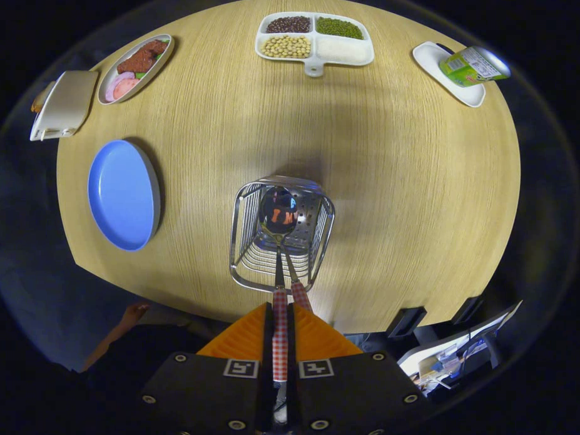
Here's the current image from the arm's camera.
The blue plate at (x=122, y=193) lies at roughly 26.7 cm from the camera.
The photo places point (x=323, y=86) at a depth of 19.8 cm.
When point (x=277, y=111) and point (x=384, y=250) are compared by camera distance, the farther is point (x=384, y=250).
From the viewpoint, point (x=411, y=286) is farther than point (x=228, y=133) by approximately 4.5 cm.
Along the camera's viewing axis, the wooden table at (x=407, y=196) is 23.4 cm out.
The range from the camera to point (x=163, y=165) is 25.2 cm.
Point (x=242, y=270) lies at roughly 29.3 cm from the camera.
